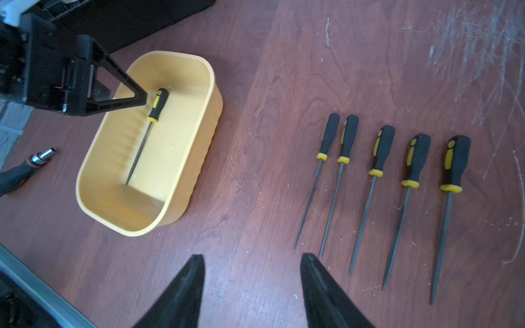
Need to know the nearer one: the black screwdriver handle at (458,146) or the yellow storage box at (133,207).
the black screwdriver handle
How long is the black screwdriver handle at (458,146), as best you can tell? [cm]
6.1cm
